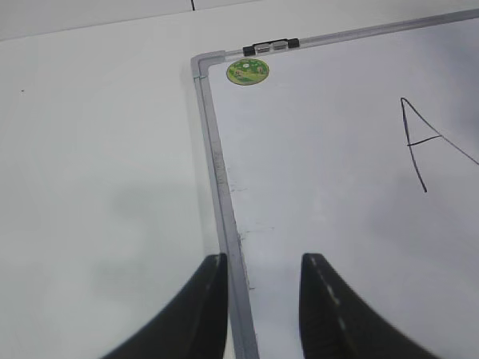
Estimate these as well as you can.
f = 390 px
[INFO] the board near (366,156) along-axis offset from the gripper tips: 28.1cm
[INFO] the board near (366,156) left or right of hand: Right
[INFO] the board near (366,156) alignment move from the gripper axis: Right 10.7cm, down 4.6cm
